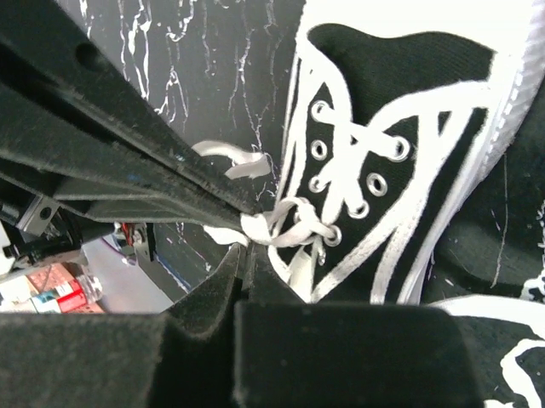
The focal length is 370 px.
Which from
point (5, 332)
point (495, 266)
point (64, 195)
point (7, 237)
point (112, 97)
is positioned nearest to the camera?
point (5, 332)

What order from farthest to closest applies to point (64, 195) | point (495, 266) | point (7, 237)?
point (7, 237) → point (495, 266) → point (64, 195)

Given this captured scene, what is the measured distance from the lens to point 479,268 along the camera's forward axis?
0.169 m

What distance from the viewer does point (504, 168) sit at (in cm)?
14.9

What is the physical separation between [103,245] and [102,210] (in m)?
0.551

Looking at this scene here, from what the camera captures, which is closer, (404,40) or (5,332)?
(5,332)

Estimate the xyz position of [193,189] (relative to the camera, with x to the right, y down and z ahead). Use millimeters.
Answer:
(-28, -5, 132)

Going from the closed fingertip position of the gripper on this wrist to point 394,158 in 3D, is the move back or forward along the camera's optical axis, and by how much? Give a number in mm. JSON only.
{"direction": "back", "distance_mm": 23}

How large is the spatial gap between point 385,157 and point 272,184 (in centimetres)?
13.1

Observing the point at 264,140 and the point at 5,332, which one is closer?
the point at 5,332

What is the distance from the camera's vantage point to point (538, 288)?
15.4 cm

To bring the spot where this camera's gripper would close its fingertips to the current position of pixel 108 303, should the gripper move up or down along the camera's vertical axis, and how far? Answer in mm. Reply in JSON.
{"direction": "down", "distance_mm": 198}

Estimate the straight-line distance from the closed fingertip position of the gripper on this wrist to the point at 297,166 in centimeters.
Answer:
4.5

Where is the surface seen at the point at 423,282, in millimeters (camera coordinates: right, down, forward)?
(79, 41, 193)

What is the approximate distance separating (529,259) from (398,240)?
6.5 cm

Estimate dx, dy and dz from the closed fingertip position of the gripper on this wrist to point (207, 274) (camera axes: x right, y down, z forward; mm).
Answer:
(-58, 55, 235)

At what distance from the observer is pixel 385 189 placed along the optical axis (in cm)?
13.2

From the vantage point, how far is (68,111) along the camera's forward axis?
116 mm

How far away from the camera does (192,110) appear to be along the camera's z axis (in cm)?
30.1

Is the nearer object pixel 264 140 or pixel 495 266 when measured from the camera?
pixel 495 266

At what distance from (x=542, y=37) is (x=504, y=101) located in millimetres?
21

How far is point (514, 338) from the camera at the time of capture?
0.551ft

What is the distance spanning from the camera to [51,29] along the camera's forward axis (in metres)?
0.104

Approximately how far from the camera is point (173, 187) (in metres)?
0.126

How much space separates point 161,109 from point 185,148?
23.0cm

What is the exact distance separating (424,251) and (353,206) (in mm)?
33

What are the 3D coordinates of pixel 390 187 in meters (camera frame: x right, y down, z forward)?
(0.041, -0.006, 0.131)
